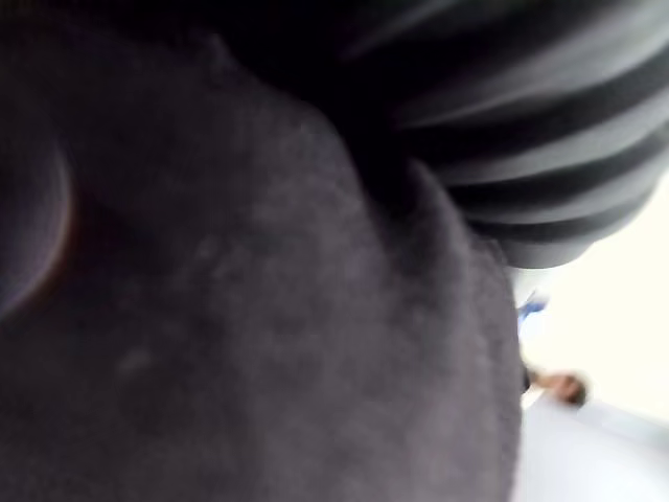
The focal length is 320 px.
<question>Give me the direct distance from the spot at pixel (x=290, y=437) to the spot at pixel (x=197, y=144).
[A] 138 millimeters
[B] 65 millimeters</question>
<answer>[B] 65 millimeters</answer>
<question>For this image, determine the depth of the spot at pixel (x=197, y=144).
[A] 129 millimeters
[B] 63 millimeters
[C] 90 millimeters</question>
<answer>[B] 63 millimeters</answer>
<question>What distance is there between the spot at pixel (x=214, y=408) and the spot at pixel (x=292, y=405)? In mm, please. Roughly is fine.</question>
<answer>17 millimeters</answer>
